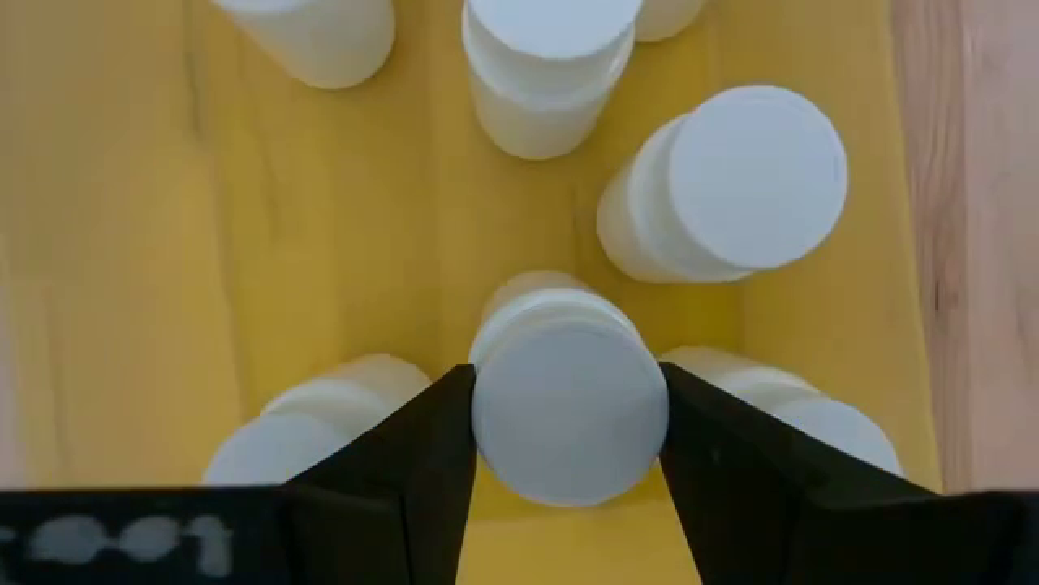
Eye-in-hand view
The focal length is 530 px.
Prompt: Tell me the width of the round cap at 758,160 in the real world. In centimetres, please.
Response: 3.4

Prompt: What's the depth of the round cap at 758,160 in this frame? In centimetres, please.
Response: 9.9

